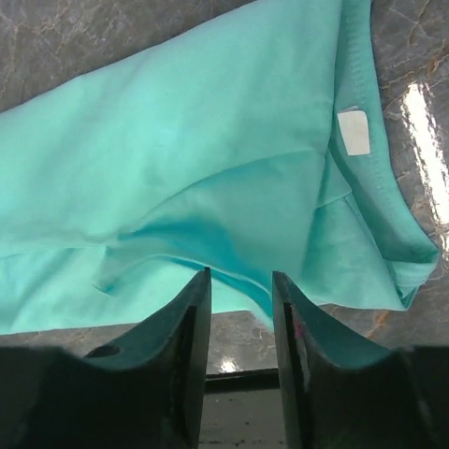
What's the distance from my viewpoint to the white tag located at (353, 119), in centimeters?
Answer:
Approximately 21 centimeters.
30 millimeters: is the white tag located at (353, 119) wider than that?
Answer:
nope
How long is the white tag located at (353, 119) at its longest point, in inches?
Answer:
I make the white tag located at (353, 119) about 1 inch.
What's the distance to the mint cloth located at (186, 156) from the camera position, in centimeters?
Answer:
Estimated at 24 centimeters.
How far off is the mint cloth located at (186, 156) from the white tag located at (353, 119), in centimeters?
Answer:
It's about 11 centimeters.
